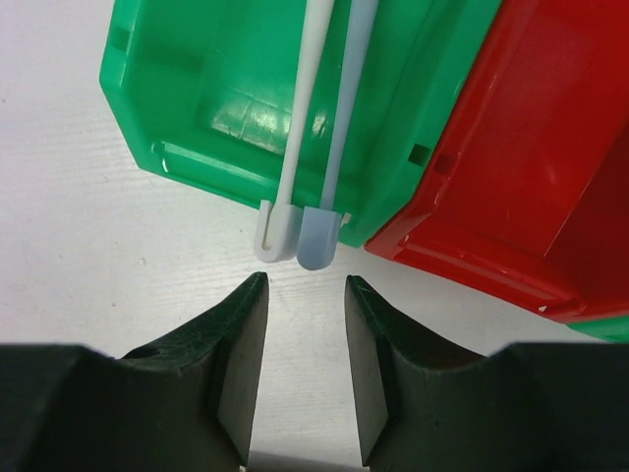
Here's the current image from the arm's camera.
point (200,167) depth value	18 centimeters
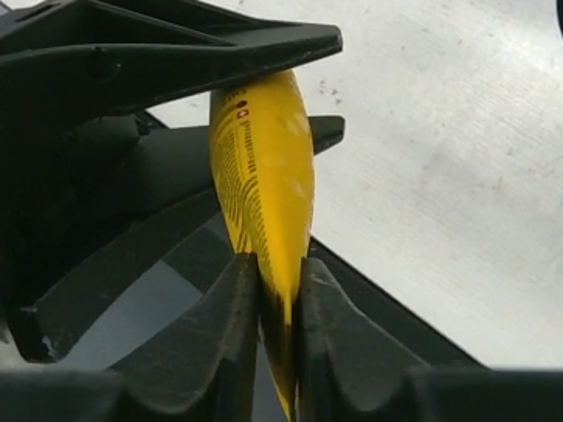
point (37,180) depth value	16 centimeters
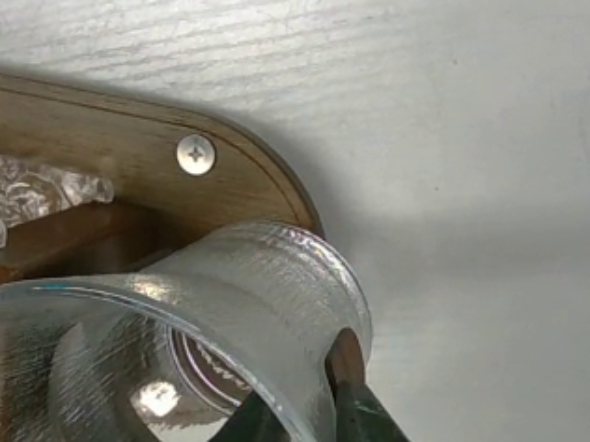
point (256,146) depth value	21 centimeters
